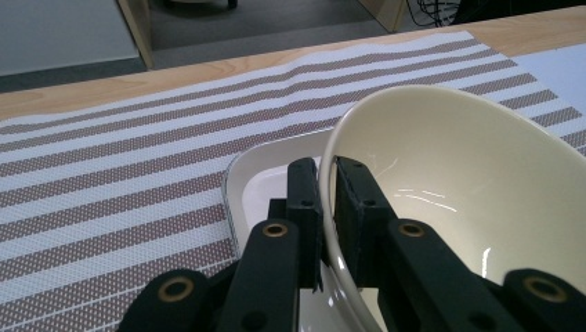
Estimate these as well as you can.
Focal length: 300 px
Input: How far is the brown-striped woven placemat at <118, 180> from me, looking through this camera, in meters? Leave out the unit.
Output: 0.182
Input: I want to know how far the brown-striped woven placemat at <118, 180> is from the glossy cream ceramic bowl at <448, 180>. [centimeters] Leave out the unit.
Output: 18.7
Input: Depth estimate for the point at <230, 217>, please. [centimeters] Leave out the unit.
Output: 15.1
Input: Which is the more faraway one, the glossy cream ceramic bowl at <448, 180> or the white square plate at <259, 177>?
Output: white square plate
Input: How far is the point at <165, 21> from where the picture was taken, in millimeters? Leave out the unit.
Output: 1451
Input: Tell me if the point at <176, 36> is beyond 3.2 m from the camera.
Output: No.
